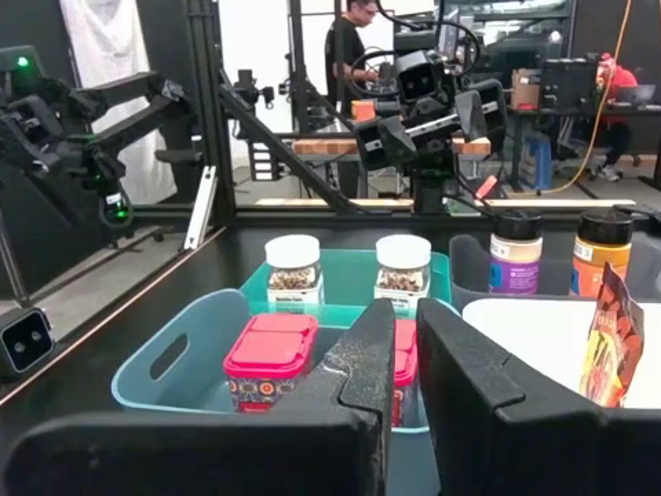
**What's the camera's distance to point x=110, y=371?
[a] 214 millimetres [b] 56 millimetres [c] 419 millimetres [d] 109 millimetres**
c

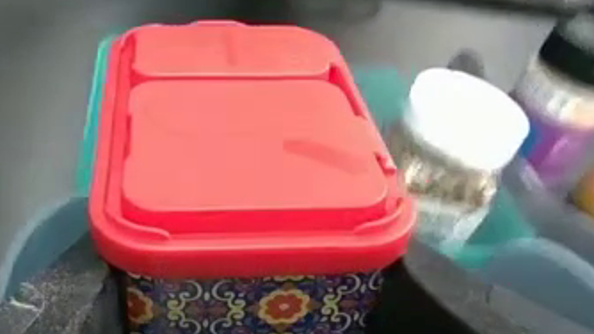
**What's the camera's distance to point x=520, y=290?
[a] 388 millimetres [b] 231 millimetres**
b

